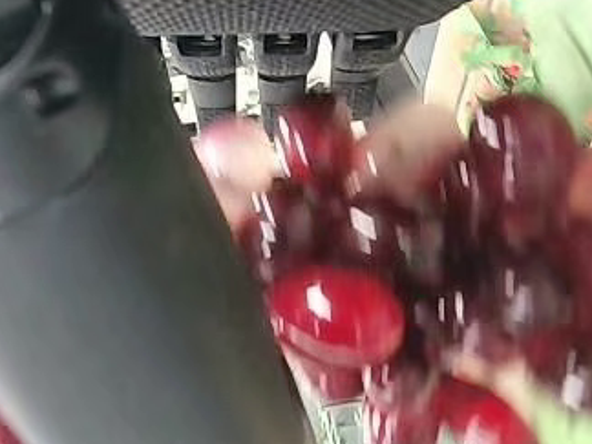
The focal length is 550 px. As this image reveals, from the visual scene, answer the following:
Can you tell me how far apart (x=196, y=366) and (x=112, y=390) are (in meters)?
0.011

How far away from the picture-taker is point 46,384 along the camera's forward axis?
0.061 metres

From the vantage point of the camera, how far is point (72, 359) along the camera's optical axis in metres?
0.060

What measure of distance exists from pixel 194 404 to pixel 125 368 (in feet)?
0.041

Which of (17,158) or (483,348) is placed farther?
(483,348)

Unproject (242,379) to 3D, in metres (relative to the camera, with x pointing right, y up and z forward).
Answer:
(-0.008, -0.021, 0.076)

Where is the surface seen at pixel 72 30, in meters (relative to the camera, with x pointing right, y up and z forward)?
(-0.021, 0.018, 0.049)

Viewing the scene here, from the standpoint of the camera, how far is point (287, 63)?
0.129 m

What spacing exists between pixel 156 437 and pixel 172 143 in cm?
3.8

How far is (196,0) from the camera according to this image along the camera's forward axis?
65 mm

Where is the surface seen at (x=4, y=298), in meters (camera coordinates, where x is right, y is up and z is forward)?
(-0.030, -0.008, 0.054)

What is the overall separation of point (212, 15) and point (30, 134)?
0.110 feet

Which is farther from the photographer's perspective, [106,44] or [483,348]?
[483,348]

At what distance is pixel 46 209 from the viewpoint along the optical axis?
5.1 cm

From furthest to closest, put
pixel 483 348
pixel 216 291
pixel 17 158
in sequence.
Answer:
pixel 483 348 → pixel 216 291 → pixel 17 158

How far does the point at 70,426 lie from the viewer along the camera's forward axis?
0.065m

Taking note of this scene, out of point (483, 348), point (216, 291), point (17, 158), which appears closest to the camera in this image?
point (17, 158)

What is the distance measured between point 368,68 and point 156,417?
0.305 feet

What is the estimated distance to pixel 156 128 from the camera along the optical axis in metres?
0.059

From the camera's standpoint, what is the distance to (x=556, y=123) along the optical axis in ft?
0.417

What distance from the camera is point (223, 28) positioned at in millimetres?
78
